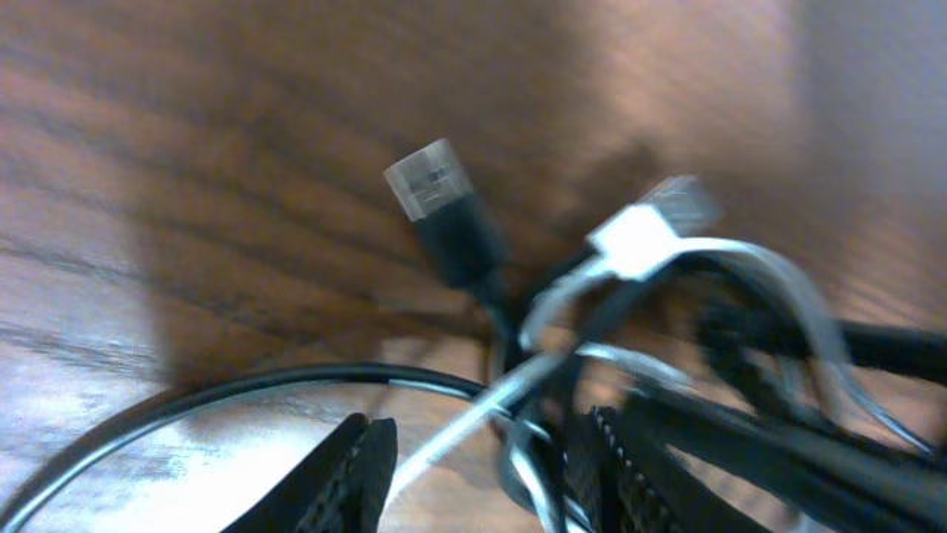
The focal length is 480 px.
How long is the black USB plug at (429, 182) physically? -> 33 mm.
